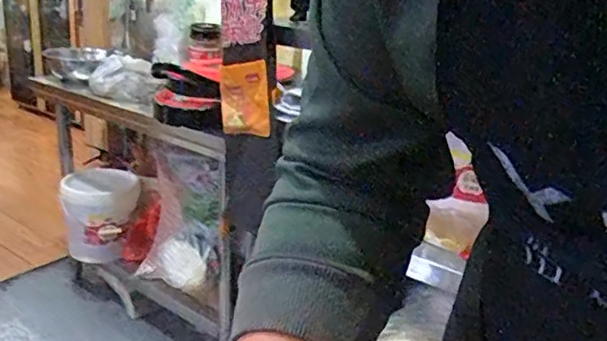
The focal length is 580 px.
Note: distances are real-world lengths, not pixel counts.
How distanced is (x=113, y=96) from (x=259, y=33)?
0.707 m

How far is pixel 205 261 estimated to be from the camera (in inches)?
62.53

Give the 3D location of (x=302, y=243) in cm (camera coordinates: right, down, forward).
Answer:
(-0.1, 4.6, 36.6)

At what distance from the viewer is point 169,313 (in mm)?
2053

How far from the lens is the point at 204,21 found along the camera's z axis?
2.016 metres

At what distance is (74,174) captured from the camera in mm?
2154

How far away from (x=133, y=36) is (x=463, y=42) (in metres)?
1.787

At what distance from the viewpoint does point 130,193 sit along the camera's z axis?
2.066 m

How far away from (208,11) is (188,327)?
1101mm

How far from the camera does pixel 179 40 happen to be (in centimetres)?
199.7

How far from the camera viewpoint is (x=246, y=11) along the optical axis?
1.236 m

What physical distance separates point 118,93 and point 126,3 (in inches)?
17.62

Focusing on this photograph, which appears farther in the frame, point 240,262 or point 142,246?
point 142,246

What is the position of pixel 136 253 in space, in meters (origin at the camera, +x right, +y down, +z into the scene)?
(-0.617, 0.306, 2.120)

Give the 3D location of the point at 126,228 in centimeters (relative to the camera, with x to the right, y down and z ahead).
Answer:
(-63.9, 21.1, 207.0)

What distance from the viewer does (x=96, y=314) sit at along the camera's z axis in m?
2.080

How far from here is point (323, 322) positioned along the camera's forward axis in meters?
0.328

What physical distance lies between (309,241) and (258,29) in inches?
36.64

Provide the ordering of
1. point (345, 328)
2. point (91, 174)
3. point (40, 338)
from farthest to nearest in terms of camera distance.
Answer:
point (91, 174) → point (40, 338) → point (345, 328)

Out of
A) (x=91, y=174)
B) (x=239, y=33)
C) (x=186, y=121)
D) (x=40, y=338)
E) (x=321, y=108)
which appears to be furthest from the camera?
(x=91, y=174)

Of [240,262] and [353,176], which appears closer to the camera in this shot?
[353,176]

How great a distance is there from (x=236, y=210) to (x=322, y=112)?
3.722 feet

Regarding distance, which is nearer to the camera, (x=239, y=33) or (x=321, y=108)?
(x=321, y=108)
